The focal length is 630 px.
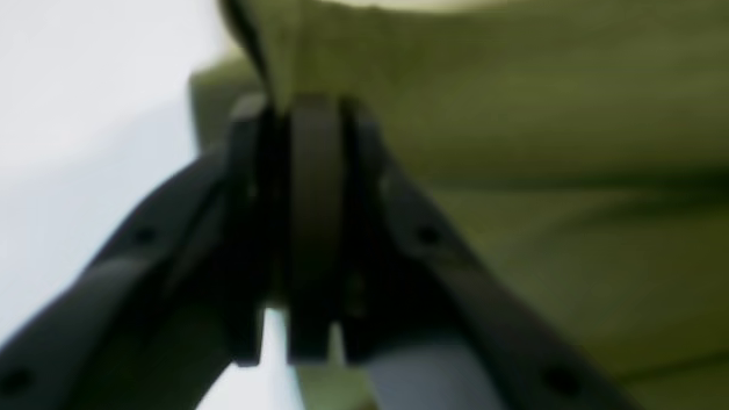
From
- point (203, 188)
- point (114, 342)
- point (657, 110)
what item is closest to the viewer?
point (114, 342)

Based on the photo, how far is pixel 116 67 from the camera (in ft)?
0.60

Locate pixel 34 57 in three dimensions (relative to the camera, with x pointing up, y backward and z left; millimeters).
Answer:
(46, -184, 102)

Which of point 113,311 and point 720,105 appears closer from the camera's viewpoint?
point 113,311

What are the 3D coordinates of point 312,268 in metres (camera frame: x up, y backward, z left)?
(-0.010, -0.097, 0.008)

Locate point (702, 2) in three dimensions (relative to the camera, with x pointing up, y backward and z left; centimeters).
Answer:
(5.4, -17.4, -8.9)

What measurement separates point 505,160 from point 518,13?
1.63 inches

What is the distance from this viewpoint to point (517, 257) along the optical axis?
17.5 cm

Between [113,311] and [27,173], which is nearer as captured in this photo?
[113,311]

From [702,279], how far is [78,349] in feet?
0.54

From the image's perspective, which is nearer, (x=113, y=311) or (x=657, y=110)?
(x=113, y=311)

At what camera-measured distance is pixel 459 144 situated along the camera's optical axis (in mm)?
169

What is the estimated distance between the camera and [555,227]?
0.574 ft

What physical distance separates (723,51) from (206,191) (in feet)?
0.48

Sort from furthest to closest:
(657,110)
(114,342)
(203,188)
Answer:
(657,110)
(203,188)
(114,342)

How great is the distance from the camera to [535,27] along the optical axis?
0.17 meters

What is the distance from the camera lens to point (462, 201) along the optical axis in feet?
0.56

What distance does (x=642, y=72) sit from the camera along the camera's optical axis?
173 mm

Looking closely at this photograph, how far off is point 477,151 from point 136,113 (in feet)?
0.33

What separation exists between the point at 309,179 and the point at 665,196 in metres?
0.12

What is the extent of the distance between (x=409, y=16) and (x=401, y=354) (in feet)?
0.37

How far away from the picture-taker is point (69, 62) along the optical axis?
0.18m

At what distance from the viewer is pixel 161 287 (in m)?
0.08
